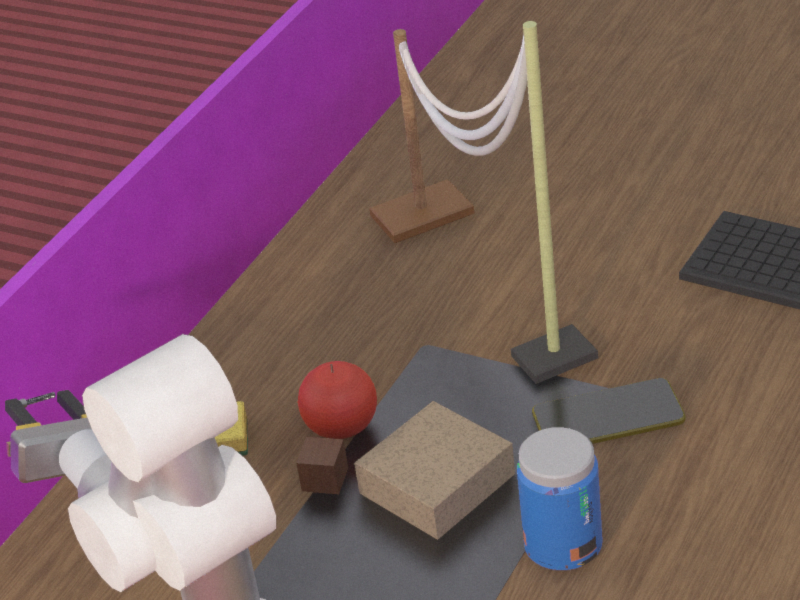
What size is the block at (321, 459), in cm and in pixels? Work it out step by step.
True size: about 5.6 cm
Endpoints: (319, 492), (324, 438)
Size in the image = sqrt((324 - 319)^2 + (492 - 438)^2) = 54 px
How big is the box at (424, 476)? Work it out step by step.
True size: about 12.8 cm
Endpoints: (387, 508), (482, 427)
Size in the image = sqrt((482 - 387)^2 + (508 - 427)^2) = 125 px
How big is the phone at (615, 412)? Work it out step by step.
True size: about 15.0 cm
Endpoints: (538, 429), (677, 399)
Size in the image = sqrt((677 - 538)^2 + (429 - 399)^2) = 142 px
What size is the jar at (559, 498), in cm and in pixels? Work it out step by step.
True size: about 13.7 cm
Endpoints: (554, 428), (565, 569)
Size in the image = sqrt((565 - 554)^2 + (569 - 428)^2) = 141 px
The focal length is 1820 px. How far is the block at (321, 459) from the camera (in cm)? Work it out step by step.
Depth = focal length * true size / size in the image = 1820 * 5.6 / 54 = 188.7 cm
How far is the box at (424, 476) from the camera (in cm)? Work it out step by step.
Depth = focal length * true size / size in the image = 1820 * 12.8 / 125 = 186.4 cm
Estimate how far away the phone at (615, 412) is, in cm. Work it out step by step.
Depth = focal length * true size / size in the image = 1820 * 15.0 / 142 = 192.3 cm
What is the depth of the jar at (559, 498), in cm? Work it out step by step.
Depth = focal length * true size / size in the image = 1820 * 13.7 / 141 = 176.8 cm
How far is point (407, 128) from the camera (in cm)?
215.4
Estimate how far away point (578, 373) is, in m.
1.973
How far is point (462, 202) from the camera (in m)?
2.225
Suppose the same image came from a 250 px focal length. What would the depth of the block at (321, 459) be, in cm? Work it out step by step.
Depth = focal length * true size / size in the image = 250 * 5.6 / 54 = 25.9 cm
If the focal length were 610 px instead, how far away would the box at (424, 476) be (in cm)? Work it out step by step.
Depth = focal length * true size / size in the image = 610 * 12.8 / 125 = 62.5 cm
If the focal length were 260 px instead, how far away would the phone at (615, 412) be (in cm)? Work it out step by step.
Depth = focal length * true size / size in the image = 260 * 15.0 / 142 = 27.5 cm
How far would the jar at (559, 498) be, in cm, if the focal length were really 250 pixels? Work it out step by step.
Depth = focal length * true size / size in the image = 250 * 13.7 / 141 = 24.3 cm
